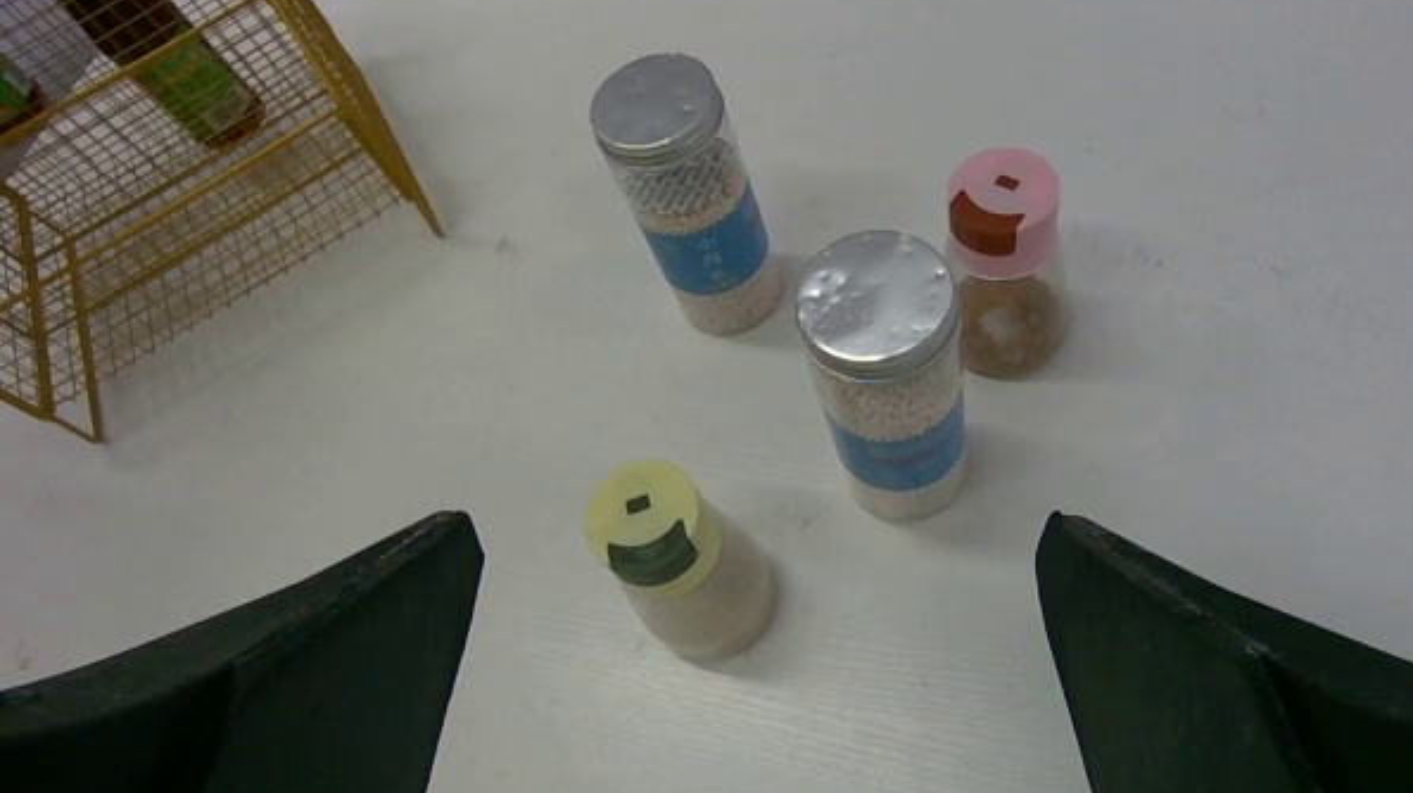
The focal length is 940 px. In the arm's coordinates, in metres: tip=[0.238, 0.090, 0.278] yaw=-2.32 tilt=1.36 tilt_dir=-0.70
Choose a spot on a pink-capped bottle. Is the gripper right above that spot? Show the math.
Pink-capped bottle: at (1005, 191)
Spot straight below the gripper: (906, 767)
Error right in the image ≈ 0.066 m
Error up in the image ≈ 0.210 m
Image right, in the arm's axes = (cos(yaw), sin(yaw)) = (cos(-2.32), sin(-2.32)) = (-0.681, -0.732)
Image up, in the arm's axes = (-sin(yaw), cos(yaw)) = (0.732, -0.681)
Move = error right * image right + error up * image up = 0.066 * (-0.681, -0.732) + 0.210 * (0.732, -0.681) = (0.109, -0.191) m
New position = tip + move = (0.238, 0.090) + (0.109, -0.191) = (0.347, -0.101) m
Length of the move = sqrt(0.109^2 + (-0.191)^2) = 0.220 m
Lined up (within 0.02 m)? 0.220 >= 0.02, so no
